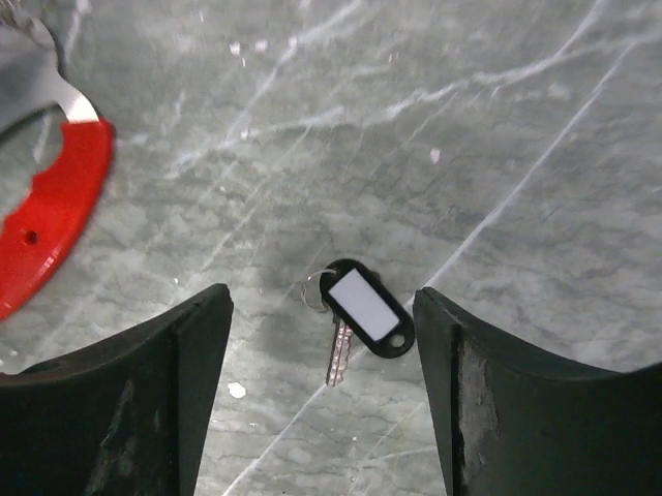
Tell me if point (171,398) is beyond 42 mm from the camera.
yep
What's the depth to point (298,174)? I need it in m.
The depth is 0.168 m.
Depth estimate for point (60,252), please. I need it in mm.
It's roughly 173 mm from the lens.
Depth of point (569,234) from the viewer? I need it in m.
I'd estimate 0.163 m.
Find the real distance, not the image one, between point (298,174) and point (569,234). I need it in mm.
Somewhere around 113 mm.
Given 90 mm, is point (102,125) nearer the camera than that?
nope
